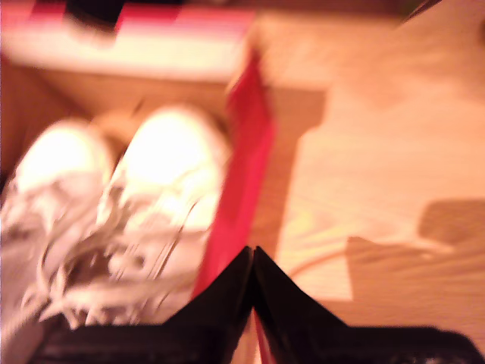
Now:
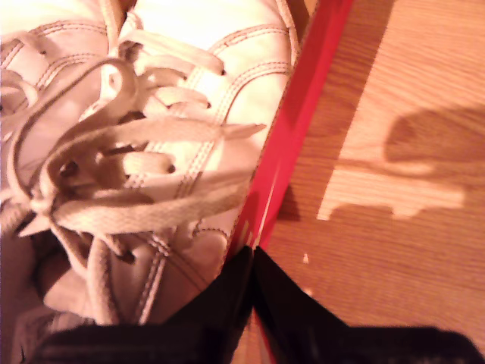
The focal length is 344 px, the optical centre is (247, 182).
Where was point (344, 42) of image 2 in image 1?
[274, 166]
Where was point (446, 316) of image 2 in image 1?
out of view
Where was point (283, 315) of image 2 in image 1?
on the gripper
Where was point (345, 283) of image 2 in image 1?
hidden
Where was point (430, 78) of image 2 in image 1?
[335, 184]
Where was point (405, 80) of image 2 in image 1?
[318, 187]
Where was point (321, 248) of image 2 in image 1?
hidden
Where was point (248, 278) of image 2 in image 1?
on the gripper
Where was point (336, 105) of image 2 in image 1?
[274, 209]
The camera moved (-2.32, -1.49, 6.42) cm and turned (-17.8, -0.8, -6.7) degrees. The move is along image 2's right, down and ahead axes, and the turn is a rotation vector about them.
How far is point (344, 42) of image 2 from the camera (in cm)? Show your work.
Match in image 1: (274, 166)
Lens distortion: small
Without the rotation = (274, 166) rotated by (17.8, 0.8, 6.7) degrees = (289, 58)
Parallax in x = 289 - 344 = -55 px
Pixels from centre = 289 - 247 = 42 px
Depth = (focal length * move right - pixels from centre * move ahead) / parallax = (344 * (-2.32) - 42 * 6.42) / (-55) = (-798.08 - 269.64) / (-55) = -1067.72 / (-55) = 19.4 cm
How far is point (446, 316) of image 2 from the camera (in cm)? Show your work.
Match in image 1: out of view, so can't triangulate
Estimated depth: about 17.0 cm
